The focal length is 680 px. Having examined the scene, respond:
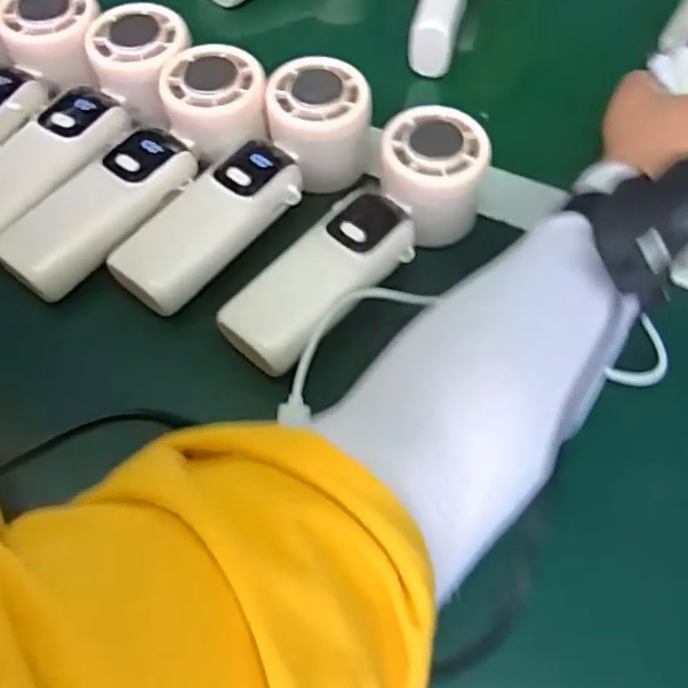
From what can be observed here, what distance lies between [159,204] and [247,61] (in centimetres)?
9.4

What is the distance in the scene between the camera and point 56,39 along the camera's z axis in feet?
1.273

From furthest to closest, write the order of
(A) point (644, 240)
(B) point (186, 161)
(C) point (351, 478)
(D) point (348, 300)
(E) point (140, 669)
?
(B) point (186, 161), (D) point (348, 300), (A) point (644, 240), (C) point (351, 478), (E) point (140, 669)

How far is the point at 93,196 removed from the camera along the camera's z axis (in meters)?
0.350

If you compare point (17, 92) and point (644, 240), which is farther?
point (17, 92)

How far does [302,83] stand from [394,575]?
273mm

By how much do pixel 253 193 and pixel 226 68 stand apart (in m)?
0.077

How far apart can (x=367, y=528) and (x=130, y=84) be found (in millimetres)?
302

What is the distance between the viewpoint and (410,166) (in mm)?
339

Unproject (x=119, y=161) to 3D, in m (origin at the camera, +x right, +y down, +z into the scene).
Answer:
(-0.115, -0.094, 0.355)

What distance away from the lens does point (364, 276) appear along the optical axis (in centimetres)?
32.5

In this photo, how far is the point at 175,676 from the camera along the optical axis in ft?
0.471

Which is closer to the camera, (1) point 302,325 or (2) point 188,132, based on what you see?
(1) point 302,325

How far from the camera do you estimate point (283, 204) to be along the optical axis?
1.192 ft

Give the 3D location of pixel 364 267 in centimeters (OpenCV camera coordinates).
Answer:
(1.0, -3.7, 32.5)

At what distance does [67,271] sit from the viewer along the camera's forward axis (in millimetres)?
342

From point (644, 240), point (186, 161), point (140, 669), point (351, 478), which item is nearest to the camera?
point (140, 669)

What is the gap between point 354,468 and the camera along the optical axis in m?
0.199

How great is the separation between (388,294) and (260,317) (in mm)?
62

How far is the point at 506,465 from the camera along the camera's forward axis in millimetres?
231

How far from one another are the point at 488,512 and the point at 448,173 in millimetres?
176

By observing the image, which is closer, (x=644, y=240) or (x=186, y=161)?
(x=644, y=240)

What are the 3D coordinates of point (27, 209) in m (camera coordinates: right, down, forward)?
(-0.159, -0.068, 0.353)
